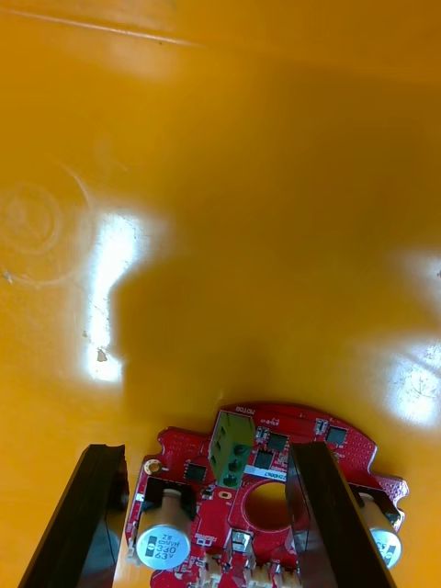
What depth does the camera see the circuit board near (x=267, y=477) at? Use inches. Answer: 4.6
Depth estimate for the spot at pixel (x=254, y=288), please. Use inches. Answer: 4.0
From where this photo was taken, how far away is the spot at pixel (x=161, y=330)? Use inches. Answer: 4.2
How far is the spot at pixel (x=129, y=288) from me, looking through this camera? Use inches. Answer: 4.0
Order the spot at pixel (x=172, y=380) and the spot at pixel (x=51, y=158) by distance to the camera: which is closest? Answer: spot at pixel (x=51, y=158)
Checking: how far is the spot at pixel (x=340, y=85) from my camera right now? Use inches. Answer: 3.4
